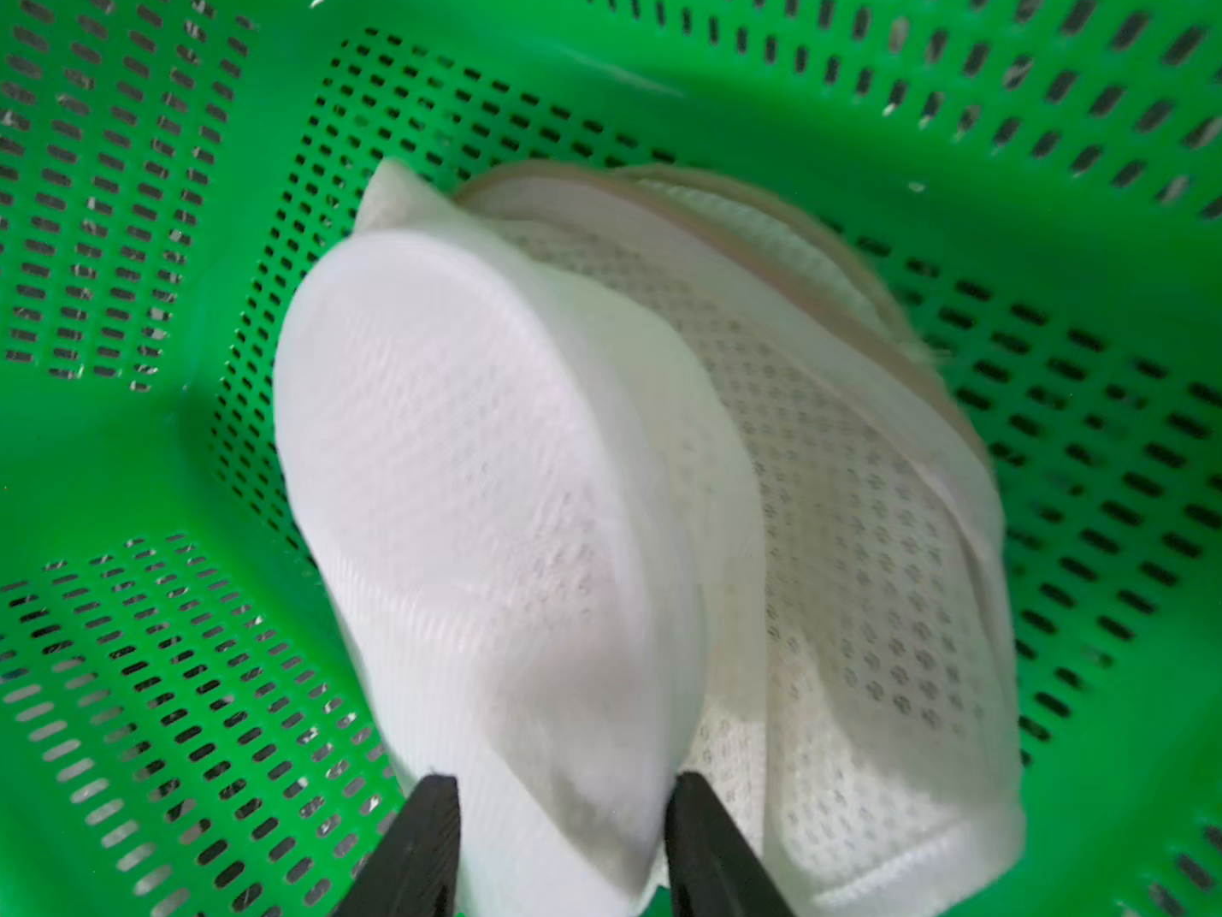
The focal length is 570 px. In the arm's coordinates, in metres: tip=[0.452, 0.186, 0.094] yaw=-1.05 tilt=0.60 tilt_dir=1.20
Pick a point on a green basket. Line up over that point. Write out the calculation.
Green basket: at (1103, 149)
Spot straight below the gripper: (567, 802)
Offset right in the picture ≈ 0.086 m
Offset up in the picture ≈ 0.108 m
Picture right, in the arm's axes = (cos(yaw), sin(yaw)) = (cos(-1.05), sin(-1.05)) = (0.498, -0.867)
Picture up, in the arm's axes = (-sin(yaw), cos(yaw)) = (0.867, 0.498)
Move = offset right · picture right + offset up · picture up = 0.086 · (0.498, -0.867) + 0.108 · (0.867, 0.498) = (0.136, -0.021) m
Goal = tip + move = (0.452, 0.186) + (0.136, -0.021) = (0.588, 0.165) m
Length of the move = √(0.136² + (-0.021)²) = 0.138 m
Lined up already (within 0.02 m)? 0.138 ≥ 0.02, so no
